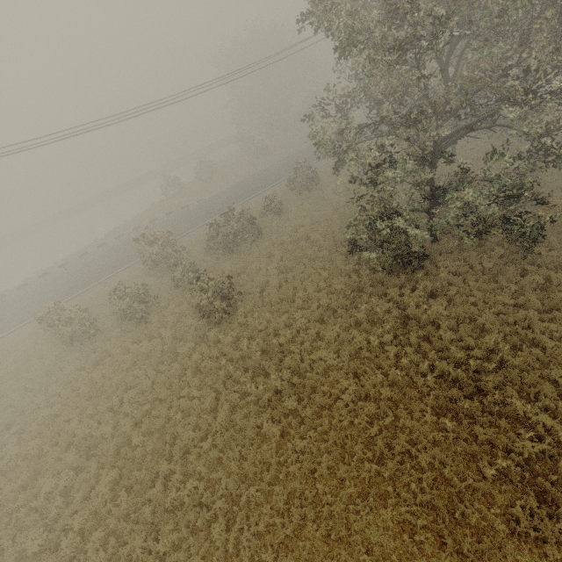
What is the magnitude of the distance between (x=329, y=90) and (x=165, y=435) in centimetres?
1748

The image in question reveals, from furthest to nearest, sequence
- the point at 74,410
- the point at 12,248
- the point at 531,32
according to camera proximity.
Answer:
the point at 12,248
the point at 74,410
the point at 531,32

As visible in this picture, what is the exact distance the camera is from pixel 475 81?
10680mm

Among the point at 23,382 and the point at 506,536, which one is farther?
the point at 23,382

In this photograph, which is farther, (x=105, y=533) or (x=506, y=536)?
(x=105, y=533)

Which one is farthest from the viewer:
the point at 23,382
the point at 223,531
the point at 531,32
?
the point at 23,382

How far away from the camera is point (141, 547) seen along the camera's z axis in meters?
9.12

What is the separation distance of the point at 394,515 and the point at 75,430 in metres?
14.1

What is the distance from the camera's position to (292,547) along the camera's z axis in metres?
8.11

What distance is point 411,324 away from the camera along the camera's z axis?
41.2ft

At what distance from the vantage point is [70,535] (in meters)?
9.59

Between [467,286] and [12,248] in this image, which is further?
[12,248]

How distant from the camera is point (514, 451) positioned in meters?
8.29

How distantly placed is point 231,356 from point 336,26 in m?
14.2

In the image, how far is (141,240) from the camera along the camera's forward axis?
21328 millimetres

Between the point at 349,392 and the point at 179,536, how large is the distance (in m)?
7.19

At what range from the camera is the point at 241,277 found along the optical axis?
1888 cm

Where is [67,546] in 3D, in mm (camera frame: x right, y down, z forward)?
(-7300, 9069, 9594)

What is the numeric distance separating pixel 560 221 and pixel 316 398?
51.3ft

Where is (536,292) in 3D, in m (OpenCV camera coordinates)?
(10.83, 0.50, 11.89)
